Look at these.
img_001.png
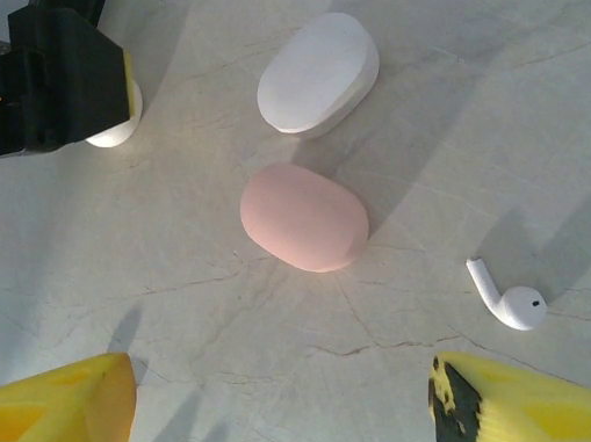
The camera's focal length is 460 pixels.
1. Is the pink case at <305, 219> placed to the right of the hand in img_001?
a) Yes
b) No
a
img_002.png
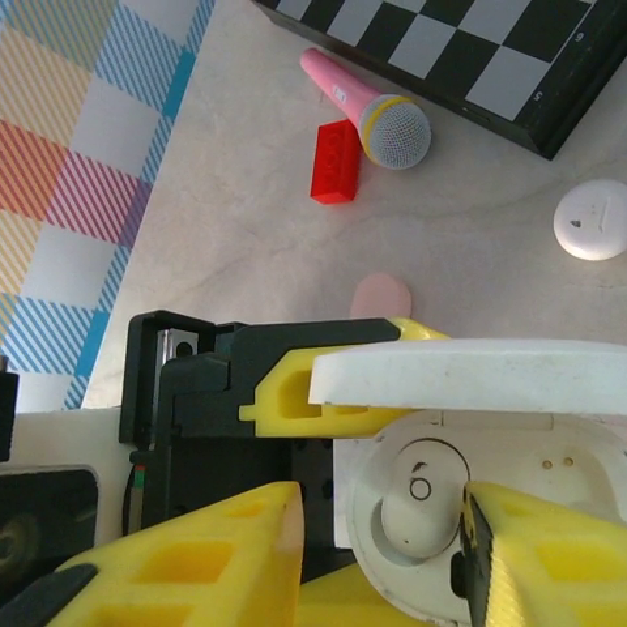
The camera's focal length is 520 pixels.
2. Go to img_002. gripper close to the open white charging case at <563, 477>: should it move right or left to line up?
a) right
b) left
a
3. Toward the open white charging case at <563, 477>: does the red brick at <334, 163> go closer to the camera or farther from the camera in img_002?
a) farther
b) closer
b
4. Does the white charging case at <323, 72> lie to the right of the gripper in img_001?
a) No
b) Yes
b
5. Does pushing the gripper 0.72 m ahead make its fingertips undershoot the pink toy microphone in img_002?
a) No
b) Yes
a
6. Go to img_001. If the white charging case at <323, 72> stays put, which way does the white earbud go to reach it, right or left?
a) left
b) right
a
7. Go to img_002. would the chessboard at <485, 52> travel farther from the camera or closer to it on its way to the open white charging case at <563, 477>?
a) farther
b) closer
b
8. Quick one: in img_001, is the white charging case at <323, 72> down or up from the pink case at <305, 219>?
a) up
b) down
a
